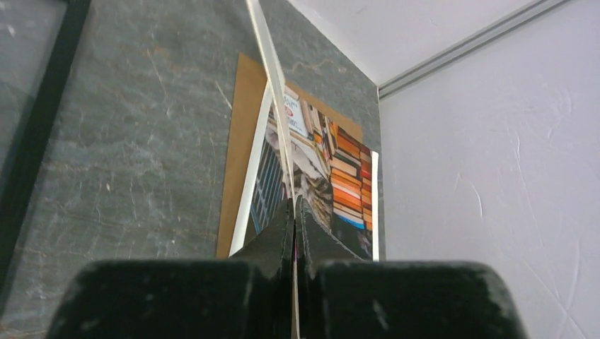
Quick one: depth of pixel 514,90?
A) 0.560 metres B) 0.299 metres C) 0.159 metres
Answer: A) 0.560 metres
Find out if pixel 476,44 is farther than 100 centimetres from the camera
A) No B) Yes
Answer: A) No
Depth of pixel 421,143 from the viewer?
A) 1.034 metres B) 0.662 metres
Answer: B) 0.662 metres
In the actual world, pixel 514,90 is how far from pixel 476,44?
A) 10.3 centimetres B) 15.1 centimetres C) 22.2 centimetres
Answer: B) 15.1 centimetres
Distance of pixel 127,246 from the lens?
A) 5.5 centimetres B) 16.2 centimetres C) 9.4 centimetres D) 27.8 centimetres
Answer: D) 27.8 centimetres
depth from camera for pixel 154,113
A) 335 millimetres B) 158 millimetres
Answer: A) 335 millimetres
